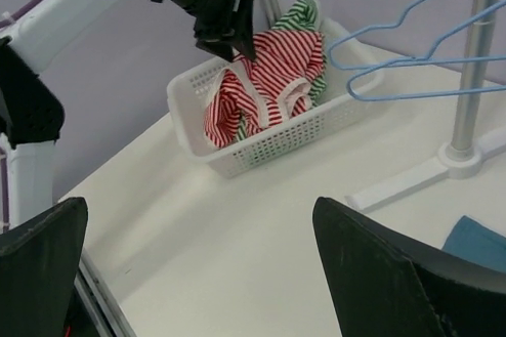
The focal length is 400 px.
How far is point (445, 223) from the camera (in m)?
0.55
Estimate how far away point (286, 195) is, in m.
0.67
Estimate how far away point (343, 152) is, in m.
0.69
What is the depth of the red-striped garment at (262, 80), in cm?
73.2
